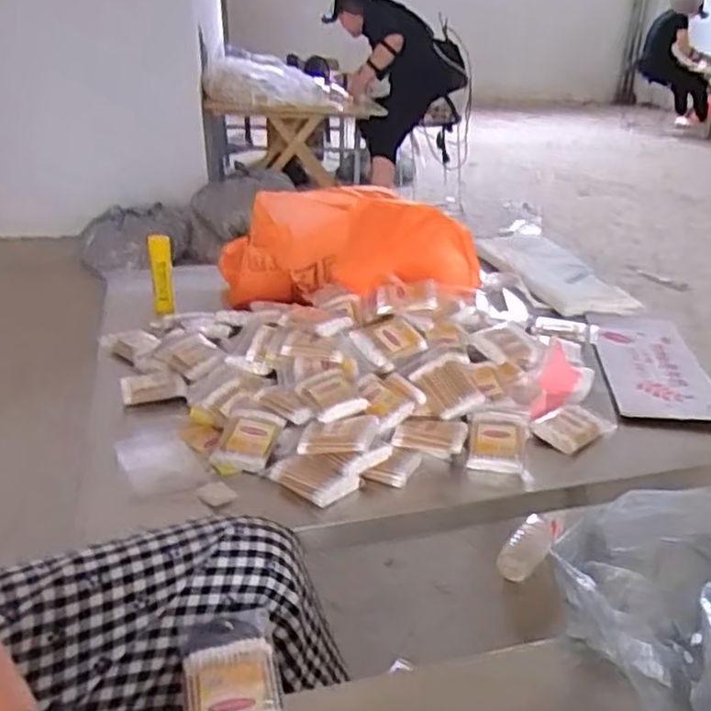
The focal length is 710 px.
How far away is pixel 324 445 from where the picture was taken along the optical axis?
2.301 ft

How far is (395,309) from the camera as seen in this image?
0.87 meters

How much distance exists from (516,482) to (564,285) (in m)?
0.65

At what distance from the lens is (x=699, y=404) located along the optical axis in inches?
33.58

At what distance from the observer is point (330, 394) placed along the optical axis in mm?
761

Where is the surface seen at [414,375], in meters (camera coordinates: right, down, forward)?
(0.066, 0.023, 0.799)

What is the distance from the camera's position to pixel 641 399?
2.888 ft

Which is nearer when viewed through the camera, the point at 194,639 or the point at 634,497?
the point at 194,639

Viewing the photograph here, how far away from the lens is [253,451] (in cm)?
73.2

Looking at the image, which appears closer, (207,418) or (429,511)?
(429,511)

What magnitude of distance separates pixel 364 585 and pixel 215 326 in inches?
20.88

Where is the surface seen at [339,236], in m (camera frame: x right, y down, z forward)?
(-0.021, -0.165, 1.012)

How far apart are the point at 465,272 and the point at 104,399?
512 millimetres

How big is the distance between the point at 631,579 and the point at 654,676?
78mm

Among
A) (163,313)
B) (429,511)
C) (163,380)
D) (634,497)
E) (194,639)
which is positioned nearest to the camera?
(194,639)

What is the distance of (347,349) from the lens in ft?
2.68

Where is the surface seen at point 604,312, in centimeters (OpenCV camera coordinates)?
(40.6, -7.0, 115.4)

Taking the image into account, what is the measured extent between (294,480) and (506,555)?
2.303ft

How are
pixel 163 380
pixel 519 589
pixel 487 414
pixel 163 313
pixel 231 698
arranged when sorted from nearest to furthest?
pixel 231 698 < pixel 487 414 < pixel 163 380 < pixel 163 313 < pixel 519 589

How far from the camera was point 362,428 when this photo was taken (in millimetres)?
713

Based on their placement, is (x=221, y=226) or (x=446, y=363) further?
(x=221, y=226)

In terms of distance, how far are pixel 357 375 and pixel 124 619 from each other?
37.8 centimetres

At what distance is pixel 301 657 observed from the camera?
578mm
